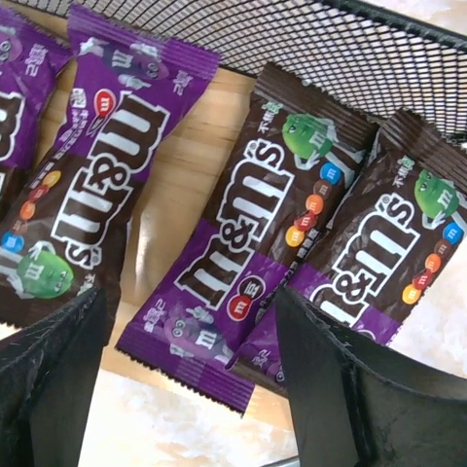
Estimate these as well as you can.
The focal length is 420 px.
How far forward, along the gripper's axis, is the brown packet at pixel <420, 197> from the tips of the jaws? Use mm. 38 mm
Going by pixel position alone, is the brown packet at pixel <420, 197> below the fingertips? no
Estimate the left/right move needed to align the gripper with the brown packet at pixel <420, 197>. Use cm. 9.1 cm right
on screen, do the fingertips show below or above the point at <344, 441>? above
